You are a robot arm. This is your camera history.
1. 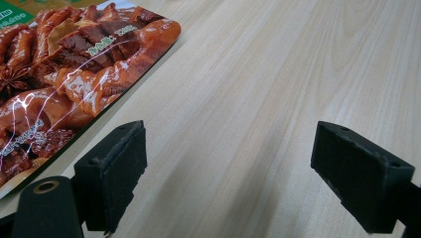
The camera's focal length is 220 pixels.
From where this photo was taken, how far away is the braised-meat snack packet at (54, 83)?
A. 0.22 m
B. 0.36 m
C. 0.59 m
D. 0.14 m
D
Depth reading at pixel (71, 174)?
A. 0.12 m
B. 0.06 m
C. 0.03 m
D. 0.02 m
A
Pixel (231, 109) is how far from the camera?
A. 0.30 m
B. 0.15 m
B
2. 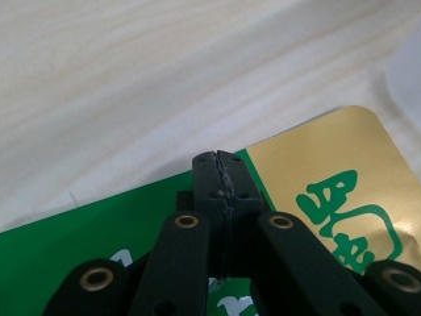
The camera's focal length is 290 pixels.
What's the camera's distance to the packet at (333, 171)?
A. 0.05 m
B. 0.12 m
B
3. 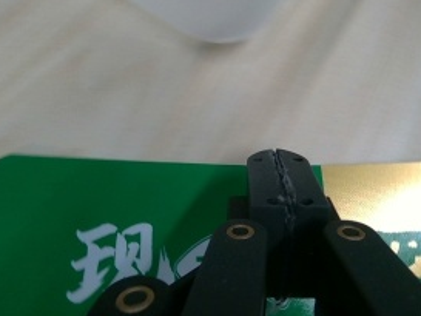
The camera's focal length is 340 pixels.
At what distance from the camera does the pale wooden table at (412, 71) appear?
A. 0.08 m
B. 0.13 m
B
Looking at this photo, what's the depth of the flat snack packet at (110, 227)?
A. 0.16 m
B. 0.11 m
B
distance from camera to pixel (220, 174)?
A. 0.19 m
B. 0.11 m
B
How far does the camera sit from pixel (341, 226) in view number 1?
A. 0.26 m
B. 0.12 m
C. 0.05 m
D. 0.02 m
B
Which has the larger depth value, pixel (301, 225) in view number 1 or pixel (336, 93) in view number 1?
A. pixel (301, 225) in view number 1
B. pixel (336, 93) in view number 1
B
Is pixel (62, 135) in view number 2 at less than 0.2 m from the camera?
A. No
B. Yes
B
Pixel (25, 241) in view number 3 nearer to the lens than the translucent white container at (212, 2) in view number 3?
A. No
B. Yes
B
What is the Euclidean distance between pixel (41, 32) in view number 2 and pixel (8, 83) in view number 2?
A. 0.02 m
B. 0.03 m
B
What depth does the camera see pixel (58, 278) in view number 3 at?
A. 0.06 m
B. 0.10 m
B
